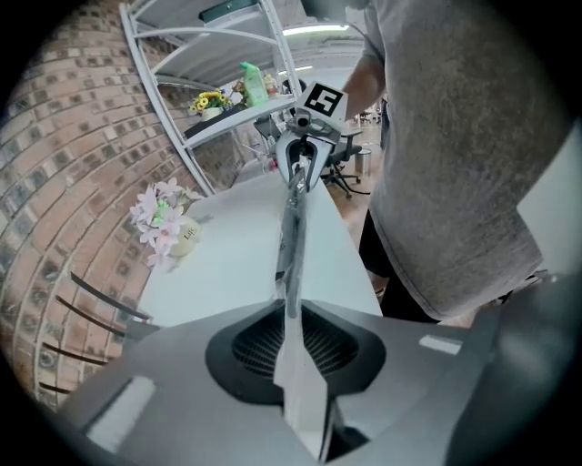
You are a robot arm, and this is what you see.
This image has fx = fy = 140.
Give me the range from the camera to the point at [212, 221].
Answer: Approximately 41.9 cm
How much farther from the camera is the point at [376, 146] than the point at [361, 266]?
Answer: Approximately 204.0 cm
Is it the case that the point at [229, 249] lies farther from the camera than the point at [270, 162]?
Answer: No
depth of the point at [186, 292]
Answer: Approximately 25.4 cm
How much distance separates the camera from the point at [306, 251]?
Answer: Approximately 25.5 cm
Estimate, in the real 3D scene, the distance from the point at [361, 266] to the point at [229, 249].
Answer: Approximately 28.3 cm
